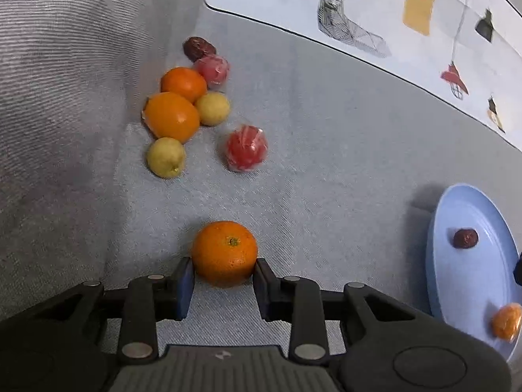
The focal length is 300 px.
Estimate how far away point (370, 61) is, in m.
0.33
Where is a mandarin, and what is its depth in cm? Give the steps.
Pixel: (224, 254)
Endpoints: (213, 285), (233, 221)
Size in the image = √((233 − 213)² + (285 − 221)²) = 67 px
Physical size ≈ 3.4 cm
Distance from the camera = focal length × physical size ÷ size in the image = 300 × 3.4 ÷ 67 = 15.2 cm
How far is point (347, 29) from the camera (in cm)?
34.8
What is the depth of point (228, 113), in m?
0.22
